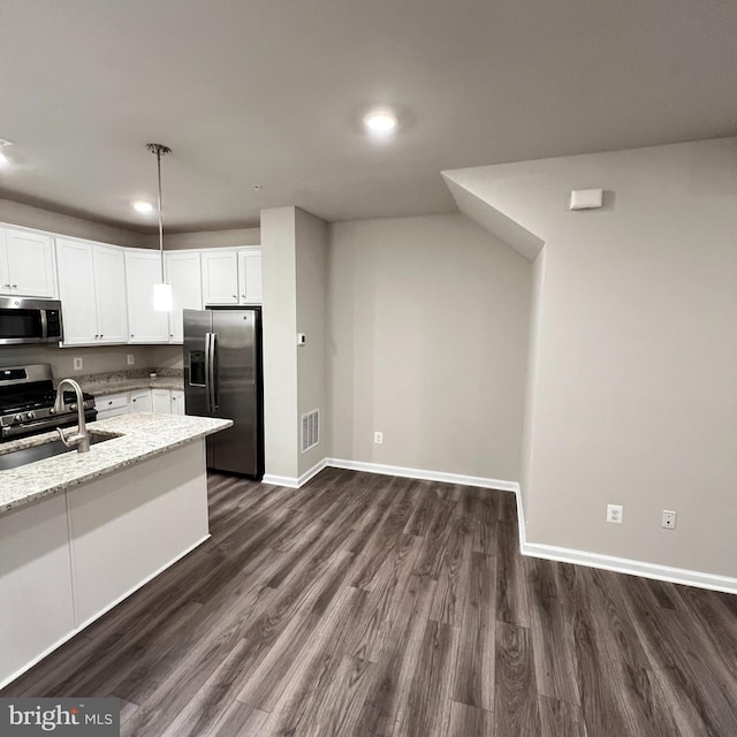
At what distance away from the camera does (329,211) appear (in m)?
3.85

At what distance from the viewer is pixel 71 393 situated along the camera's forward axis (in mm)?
3887

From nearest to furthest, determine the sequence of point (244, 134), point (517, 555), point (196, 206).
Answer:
point (244, 134)
point (517, 555)
point (196, 206)

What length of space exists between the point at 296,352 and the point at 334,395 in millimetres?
903

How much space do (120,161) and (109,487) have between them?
84.4 inches

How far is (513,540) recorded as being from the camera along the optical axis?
3.05m

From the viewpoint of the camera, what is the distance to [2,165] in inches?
109

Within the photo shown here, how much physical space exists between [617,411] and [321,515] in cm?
242

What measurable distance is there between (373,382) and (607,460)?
235 centimetres

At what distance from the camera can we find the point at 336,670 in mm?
1859

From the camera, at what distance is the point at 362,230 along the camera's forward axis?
4199mm

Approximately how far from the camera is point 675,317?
2.43 metres

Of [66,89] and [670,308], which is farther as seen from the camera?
[670,308]

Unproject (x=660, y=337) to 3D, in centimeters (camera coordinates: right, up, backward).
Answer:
(184, 19, -247)

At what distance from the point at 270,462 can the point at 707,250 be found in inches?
153

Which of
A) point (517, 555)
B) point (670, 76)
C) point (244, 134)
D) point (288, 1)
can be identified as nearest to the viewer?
point (288, 1)

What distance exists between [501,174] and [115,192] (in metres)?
3.16

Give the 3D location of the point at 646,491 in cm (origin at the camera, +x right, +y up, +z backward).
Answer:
(183, -81, -258)

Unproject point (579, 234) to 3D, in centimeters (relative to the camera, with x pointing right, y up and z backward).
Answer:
(138, 88, -256)

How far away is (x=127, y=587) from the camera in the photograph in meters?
2.34

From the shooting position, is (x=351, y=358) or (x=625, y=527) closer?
(x=625, y=527)

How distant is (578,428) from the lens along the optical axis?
268 cm

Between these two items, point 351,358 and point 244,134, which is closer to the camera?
point 244,134
